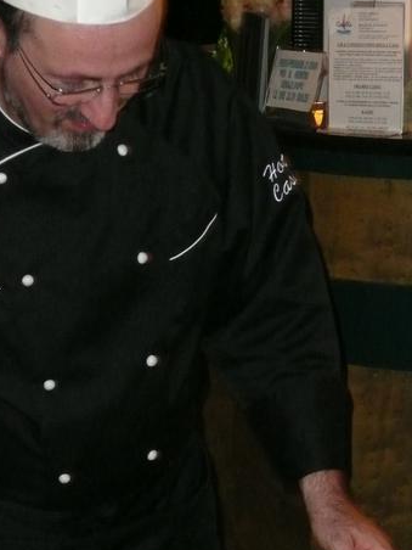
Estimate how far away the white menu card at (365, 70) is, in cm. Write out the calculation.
Edge pixels: (365, 3), (365, 136)
Physical size ~ 25.0 cm
Size in the image = 136 - 3 = 133 px
Focal length ~ 2760 px
Depth = focal length * physical size / size in the image = 2760 * 25.0 / 133 = 518.8 cm
